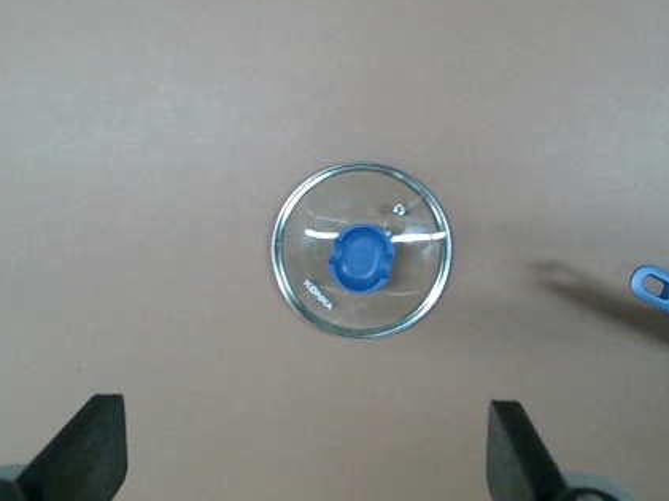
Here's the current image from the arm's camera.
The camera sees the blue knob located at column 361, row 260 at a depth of 54.4 centimetres.
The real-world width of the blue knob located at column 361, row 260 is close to 5.2 centimetres.
